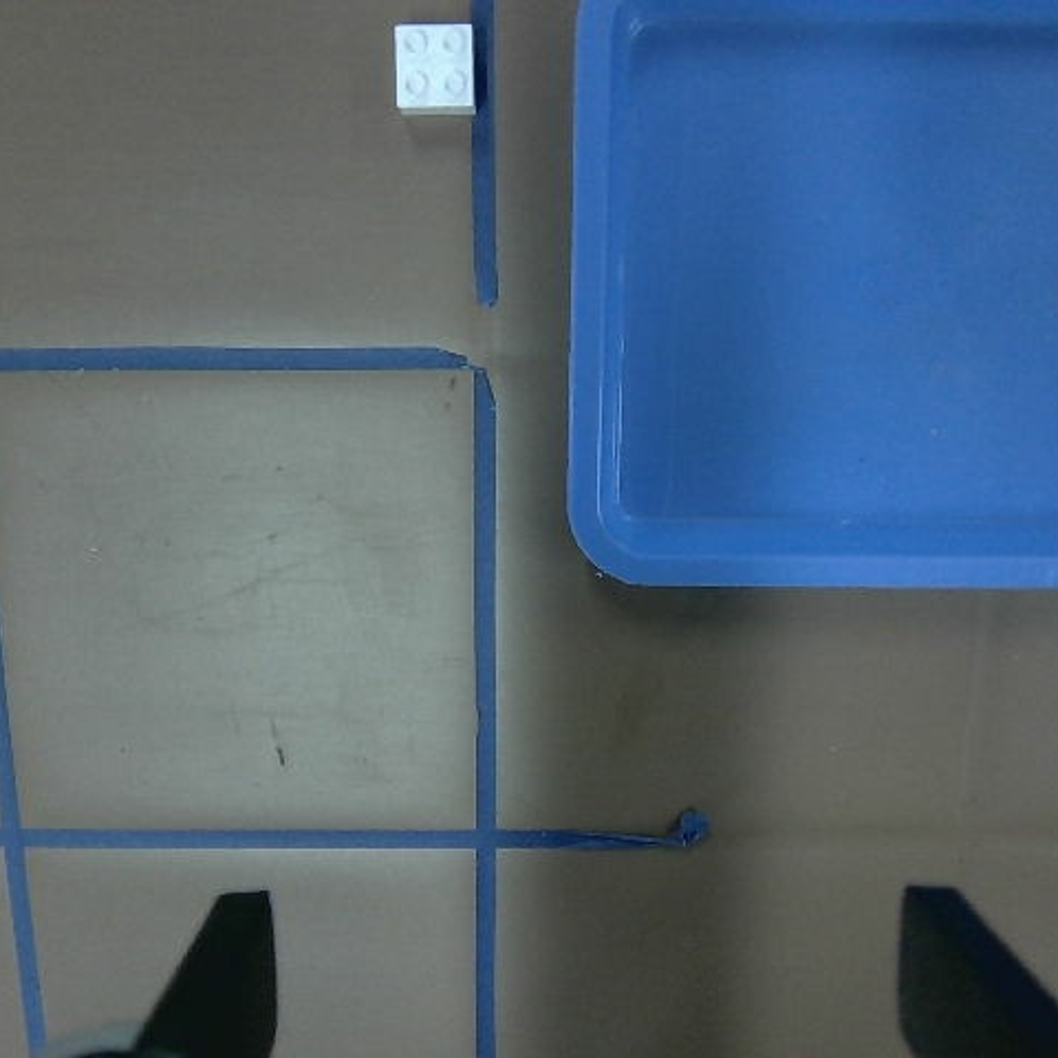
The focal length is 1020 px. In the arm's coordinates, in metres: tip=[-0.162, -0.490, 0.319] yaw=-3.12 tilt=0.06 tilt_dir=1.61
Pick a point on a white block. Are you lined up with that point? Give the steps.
White block: at (430, 54)
Where the gripper would land: (543, 537)
Offset right in the picture ~ -0.044 m
Offset up in the picture ~ 0.208 m
Picture right, in the arm's axes = (cos(yaw), sin(yaw)) = (cos(-3.12), sin(-3.12)) = (-1.000, -0.022)
Picture up, in the arm's axes = (-sin(yaw), cos(yaw)) = (0.022, -1.000)
Move = offset right * picture right + offset up * picture up = -0.044 * (-1.000, -0.022) + 0.208 * (0.022, -1.000) = (0.049, -0.207) m
Goal = tip + move = (-0.162, -0.490) + (0.049, -0.207) = (-0.113, -0.697) m
Length of the move = sqrt(0.049**2 + (-0.207)**2) = 0.213 m
Lined up (within 0.02 m)? 0.213 >= 0.02, so no
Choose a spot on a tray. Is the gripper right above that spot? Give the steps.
Tray: at (891, 298)
Where the gripper would land: (543, 537)
Offset right in the picture ~ 0.158 m
Offset up in the picture ~ 0.107 m
Picture right, in the arm's axes = (cos(yaw), sin(yaw)) = (cos(-3.12), sin(-3.12)) = (-1.000, -0.022)
Picture up, in the arm's axes = (-sin(yaw), cos(yaw)) = (0.022, -1.000)
Move = offset right * picture right + offset up * picture up = 0.158 * (-1.000, -0.022) + 0.107 * (0.022, -1.000) = (-0.156, -0.110) m
Goal = tip + move = (-0.162, -0.490) + (-0.156, -0.110) = (-0.318, -0.600) m
Length of the move = sqrt((-0.156)**2 + (-0.110)**2) = 0.191 m
Lined up (within 0.02 m)? 0.191 >= 0.02, so no
